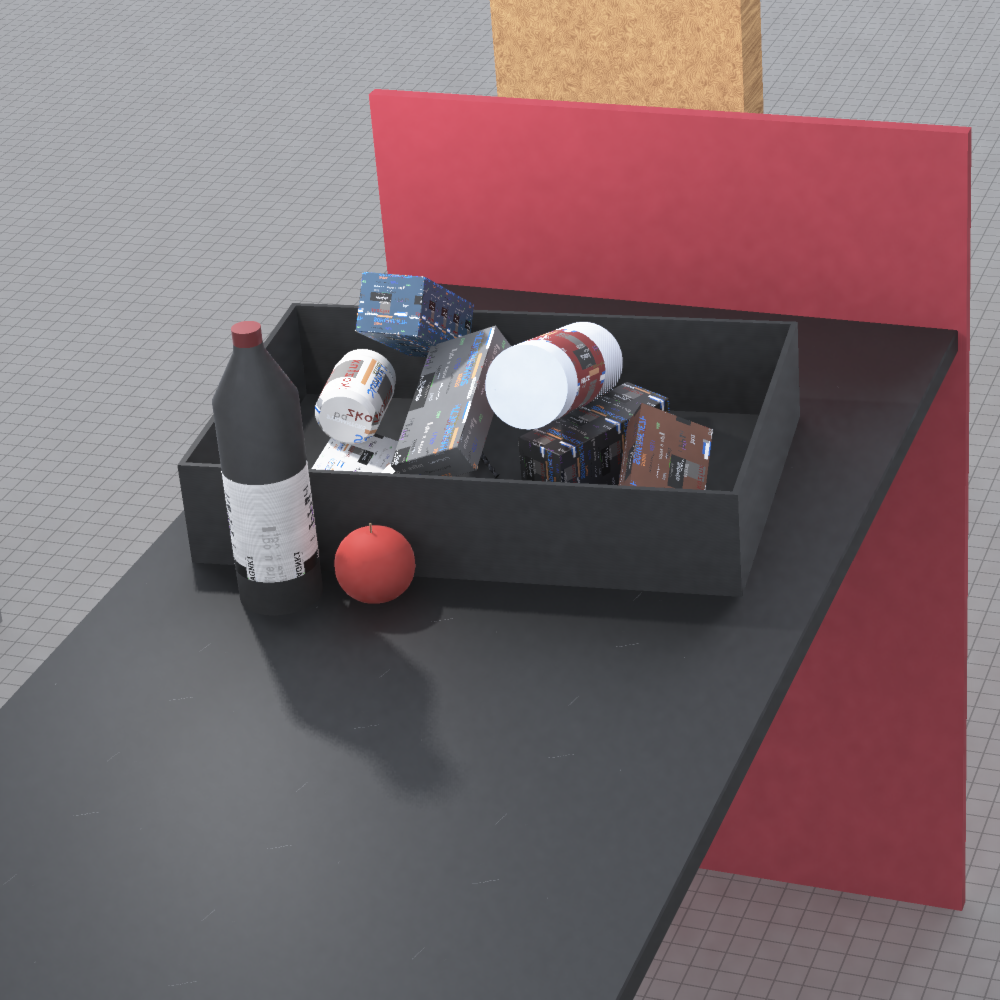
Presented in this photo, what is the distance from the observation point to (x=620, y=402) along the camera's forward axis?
9.850ft

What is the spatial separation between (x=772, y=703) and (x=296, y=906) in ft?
1.73

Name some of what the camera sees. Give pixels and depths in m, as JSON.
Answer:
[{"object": "jar", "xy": [356, 397], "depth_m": 2.992}]

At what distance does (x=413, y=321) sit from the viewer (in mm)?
2954

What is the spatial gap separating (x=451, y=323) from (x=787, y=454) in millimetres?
404

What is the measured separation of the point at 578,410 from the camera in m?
2.99

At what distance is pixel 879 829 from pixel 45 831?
1.51m

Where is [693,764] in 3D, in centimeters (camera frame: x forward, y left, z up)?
(255.5, -18.1, -24.7)

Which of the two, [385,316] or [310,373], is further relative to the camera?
[310,373]

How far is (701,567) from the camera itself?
2803mm

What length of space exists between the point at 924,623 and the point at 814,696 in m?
0.20

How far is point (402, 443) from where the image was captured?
291.9 cm

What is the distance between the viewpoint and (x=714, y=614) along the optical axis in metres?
2.78

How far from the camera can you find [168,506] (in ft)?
16.08

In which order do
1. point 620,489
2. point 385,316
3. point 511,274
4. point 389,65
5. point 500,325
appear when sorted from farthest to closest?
point 389,65
point 511,274
point 500,325
point 385,316
point 620,489

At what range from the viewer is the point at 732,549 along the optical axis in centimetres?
278.3

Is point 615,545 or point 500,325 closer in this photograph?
point 615,545

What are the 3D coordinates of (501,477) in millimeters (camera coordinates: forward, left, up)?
(3064, -2, 25)
